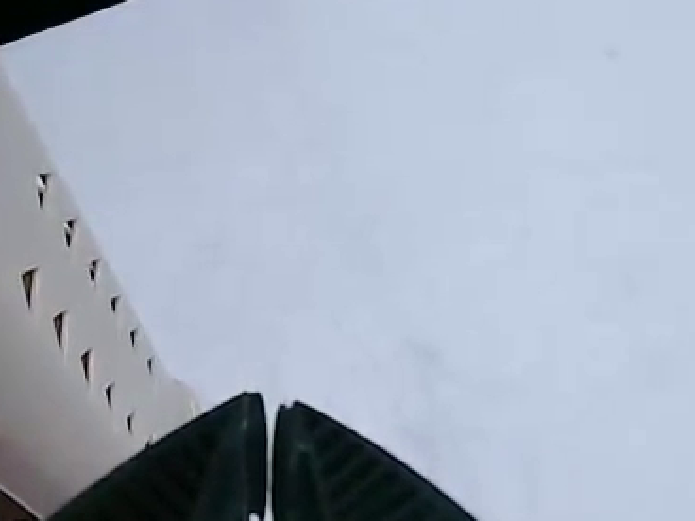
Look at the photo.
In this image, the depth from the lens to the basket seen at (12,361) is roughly 16 cm.
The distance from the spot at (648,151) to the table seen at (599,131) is 2 cm.
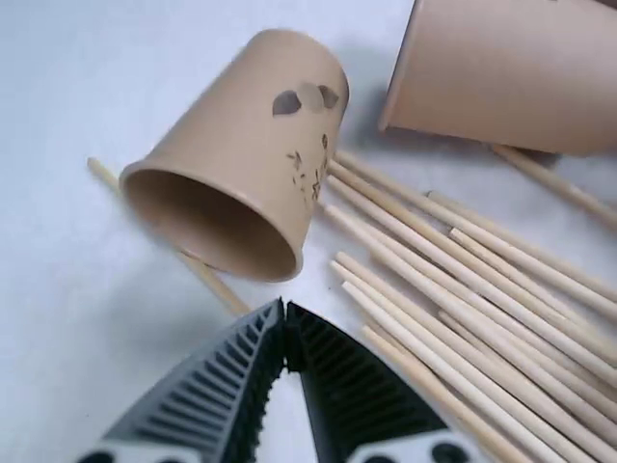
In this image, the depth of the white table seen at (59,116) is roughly 22 cm.
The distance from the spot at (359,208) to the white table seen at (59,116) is 16 cm.
